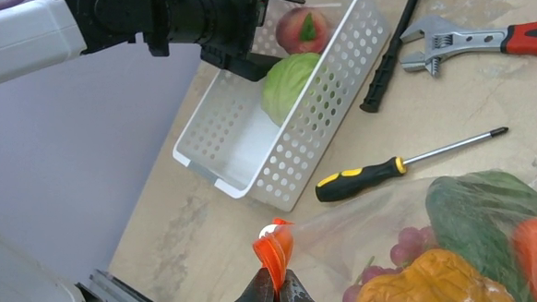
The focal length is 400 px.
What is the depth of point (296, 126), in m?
0.46
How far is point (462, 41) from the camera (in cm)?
42.3
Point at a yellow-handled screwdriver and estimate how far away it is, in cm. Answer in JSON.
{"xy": [348, 182], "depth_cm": 42.5}
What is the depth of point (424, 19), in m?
0.47
